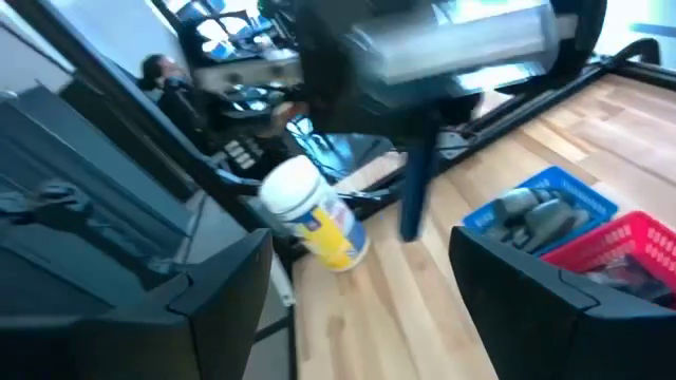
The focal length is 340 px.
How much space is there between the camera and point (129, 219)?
291.3cm

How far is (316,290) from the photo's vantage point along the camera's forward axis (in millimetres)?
654

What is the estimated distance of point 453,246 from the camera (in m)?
0.11

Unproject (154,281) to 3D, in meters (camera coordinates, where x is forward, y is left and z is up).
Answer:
(0.646, 0.342, -0.175)

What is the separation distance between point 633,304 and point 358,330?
52.0cm

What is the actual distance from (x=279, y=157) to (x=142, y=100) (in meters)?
1.24

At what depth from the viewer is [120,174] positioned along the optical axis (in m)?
3.09

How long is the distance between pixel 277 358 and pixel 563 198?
506mm

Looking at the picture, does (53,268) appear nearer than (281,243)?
No

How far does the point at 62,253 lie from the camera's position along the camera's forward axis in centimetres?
218.8

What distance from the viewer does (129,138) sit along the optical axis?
10.594 ft

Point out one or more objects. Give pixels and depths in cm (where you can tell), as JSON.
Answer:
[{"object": "razor", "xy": [417, 190]}, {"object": "blue basket", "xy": [496, 214], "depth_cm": 46.1}]

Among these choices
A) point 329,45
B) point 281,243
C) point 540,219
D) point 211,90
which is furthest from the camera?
point 281,243

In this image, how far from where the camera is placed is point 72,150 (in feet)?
9.03

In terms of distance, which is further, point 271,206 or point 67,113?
point 67,113

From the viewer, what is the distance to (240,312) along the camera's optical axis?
79 millimetres

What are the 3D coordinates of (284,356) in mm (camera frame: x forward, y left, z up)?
(583, 87, -285)

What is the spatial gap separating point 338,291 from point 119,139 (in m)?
3.37
